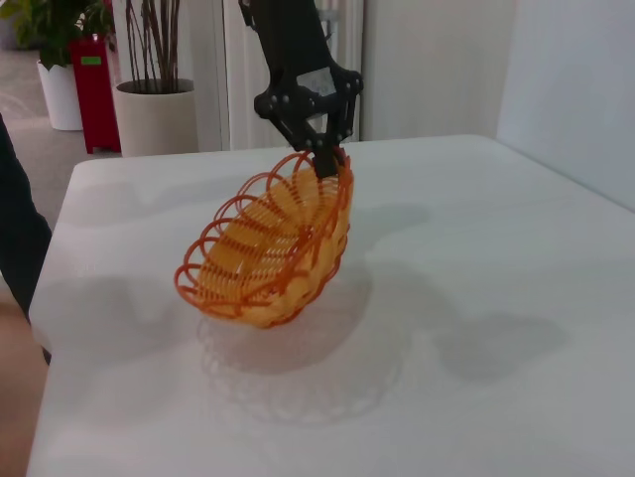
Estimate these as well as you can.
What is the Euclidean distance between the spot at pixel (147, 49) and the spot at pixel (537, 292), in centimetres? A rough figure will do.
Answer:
About 245 centimetres.
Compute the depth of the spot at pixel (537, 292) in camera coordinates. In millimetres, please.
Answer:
It's about 494 millimetres away.
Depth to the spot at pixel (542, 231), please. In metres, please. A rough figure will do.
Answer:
About 0.61 metres.
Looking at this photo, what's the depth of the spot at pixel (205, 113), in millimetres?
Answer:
About 2211 millimetres.
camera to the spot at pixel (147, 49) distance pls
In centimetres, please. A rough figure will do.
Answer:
About 259 centimetres.
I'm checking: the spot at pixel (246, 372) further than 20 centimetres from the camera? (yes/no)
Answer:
Yes.
